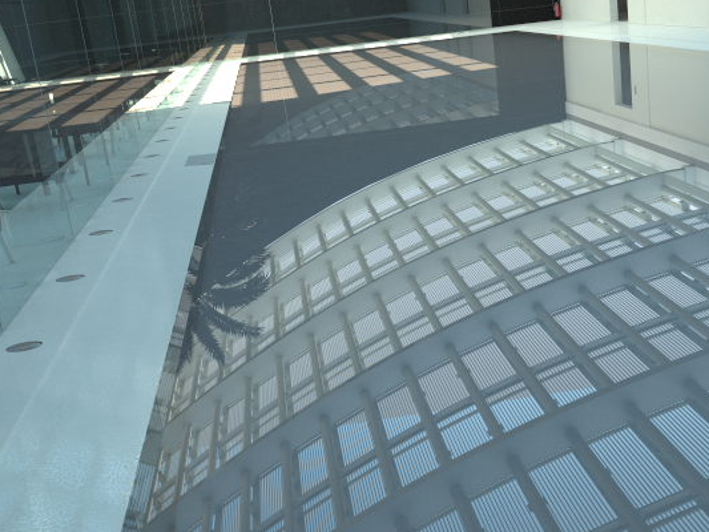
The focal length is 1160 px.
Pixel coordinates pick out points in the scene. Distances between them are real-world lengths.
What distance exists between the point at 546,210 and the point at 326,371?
364 centimetres

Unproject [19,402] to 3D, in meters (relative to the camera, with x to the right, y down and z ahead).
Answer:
(-1.57, 0.65, 5.54)

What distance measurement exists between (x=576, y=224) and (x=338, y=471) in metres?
4.25

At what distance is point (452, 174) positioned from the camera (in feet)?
35.7

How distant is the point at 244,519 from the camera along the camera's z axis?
4.01 meters

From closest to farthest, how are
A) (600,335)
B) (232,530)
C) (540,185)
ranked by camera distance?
(232,530) < (600,335) < (540,185)

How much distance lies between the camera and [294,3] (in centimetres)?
3836

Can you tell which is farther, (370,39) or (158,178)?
(370,39)

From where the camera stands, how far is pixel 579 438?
4.32m

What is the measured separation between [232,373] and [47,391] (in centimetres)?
89

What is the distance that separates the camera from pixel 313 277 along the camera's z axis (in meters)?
7.52

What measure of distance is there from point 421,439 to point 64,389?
2.07 metres

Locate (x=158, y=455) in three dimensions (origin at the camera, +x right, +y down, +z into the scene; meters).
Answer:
(-0.80, 0.77, 4.73)

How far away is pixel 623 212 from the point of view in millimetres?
8310

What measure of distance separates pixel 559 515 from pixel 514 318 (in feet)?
7.81

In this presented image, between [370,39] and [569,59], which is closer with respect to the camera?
[569,59]

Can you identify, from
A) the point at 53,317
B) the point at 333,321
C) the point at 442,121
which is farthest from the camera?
the point at 442,121

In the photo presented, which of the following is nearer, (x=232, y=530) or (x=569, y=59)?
(x=232, y=530)

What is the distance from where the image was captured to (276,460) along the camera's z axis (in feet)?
14.8

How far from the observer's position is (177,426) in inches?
199

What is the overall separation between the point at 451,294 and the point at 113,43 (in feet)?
29.5

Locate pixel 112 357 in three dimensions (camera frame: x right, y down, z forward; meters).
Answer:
(-1.27, 0.49, 6.22)

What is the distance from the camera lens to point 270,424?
492cm
